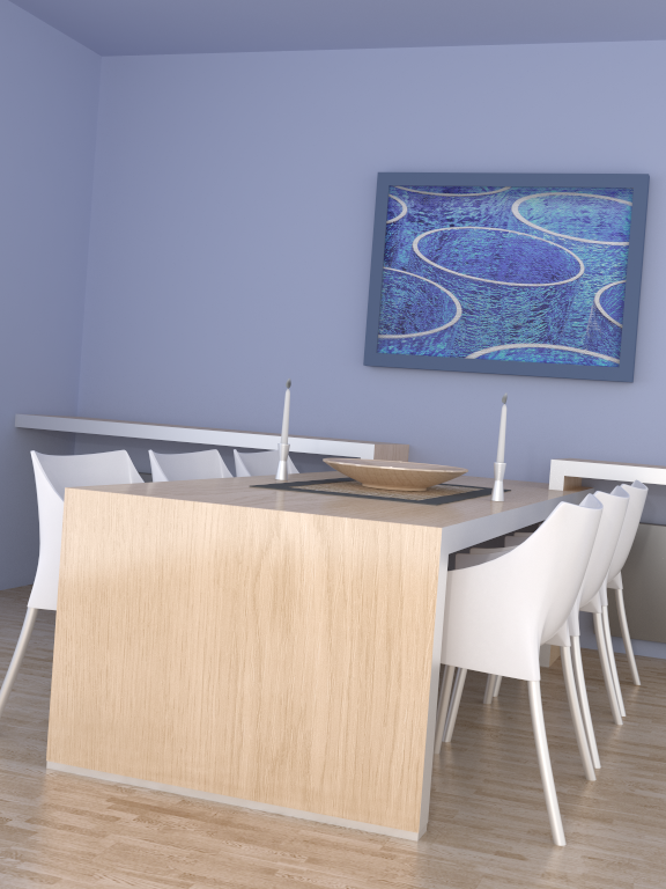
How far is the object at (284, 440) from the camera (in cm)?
349.6
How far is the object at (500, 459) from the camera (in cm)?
328.6
